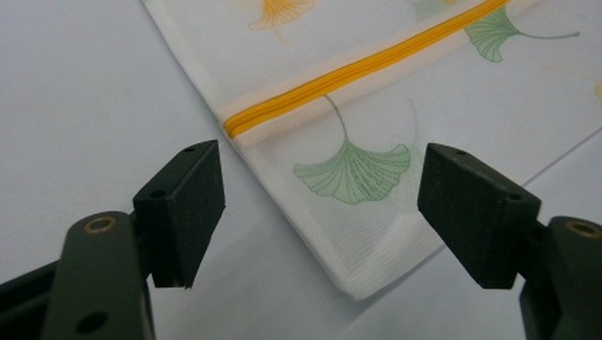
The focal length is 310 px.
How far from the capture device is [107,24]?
0.195m

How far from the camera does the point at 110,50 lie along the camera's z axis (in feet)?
0.615

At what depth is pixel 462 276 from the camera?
15.1 cm

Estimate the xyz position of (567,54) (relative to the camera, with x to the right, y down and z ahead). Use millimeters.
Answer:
(191, -82, 217)

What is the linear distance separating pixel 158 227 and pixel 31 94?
167 millimetres

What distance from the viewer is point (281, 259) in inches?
5.84

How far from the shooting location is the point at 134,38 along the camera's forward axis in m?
0.190

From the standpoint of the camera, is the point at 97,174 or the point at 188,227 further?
the point at 97,174

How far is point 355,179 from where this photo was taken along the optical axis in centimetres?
16.7

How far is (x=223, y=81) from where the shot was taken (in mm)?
187

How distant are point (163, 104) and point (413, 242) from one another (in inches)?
6.13

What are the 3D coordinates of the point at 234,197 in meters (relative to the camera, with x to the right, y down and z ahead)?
(-0.034, 0.015, 0.160)

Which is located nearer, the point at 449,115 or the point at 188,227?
the point at 188,227

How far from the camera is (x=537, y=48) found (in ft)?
0.716

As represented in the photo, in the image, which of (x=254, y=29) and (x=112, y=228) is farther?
(x=254, y=29)

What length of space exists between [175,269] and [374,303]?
100 mm

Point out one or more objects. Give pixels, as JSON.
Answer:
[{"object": "zipper", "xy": [369, 64]}]

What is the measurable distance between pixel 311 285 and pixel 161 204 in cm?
9.4
